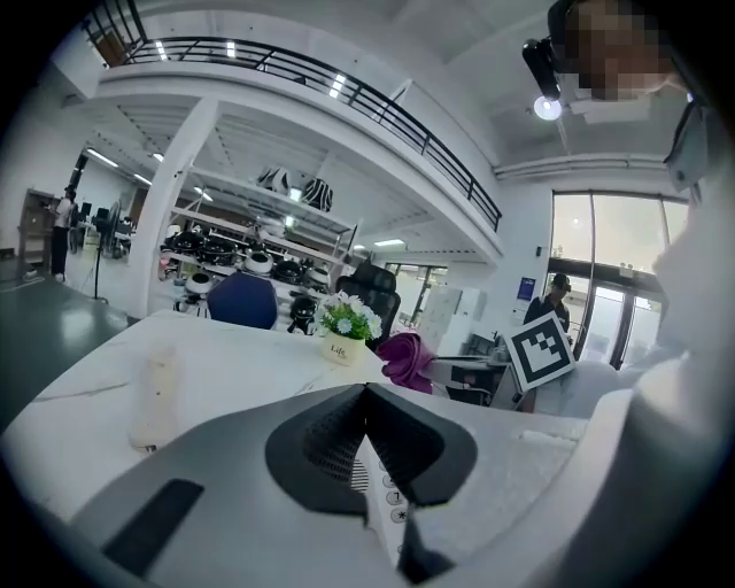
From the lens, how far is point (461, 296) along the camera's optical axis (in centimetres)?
354.6

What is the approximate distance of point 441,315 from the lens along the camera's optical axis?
3800mm

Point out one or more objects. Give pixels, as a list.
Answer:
- keypad (394, 496)

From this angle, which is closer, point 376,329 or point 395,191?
point 376,329

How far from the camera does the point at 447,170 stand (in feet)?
8.024

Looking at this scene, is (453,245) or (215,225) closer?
(215,225)

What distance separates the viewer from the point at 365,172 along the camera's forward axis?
2349 mm

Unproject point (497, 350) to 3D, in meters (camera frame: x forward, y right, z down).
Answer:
(0.169, 0.155, 0.064)

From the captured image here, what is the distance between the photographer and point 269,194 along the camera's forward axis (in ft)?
4.801

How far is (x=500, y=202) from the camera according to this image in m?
3.237

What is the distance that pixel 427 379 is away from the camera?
0.709 ft

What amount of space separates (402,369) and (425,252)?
496.6cm

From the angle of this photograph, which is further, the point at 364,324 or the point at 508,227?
the point at 508,227

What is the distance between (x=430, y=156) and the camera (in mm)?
2285

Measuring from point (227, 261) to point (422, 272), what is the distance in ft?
15.116

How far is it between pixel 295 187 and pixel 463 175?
3.181 metres

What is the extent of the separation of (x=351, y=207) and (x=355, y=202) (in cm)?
23.2

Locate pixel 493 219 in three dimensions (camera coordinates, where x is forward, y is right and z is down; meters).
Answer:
(3.208, 2.882, -1.723)
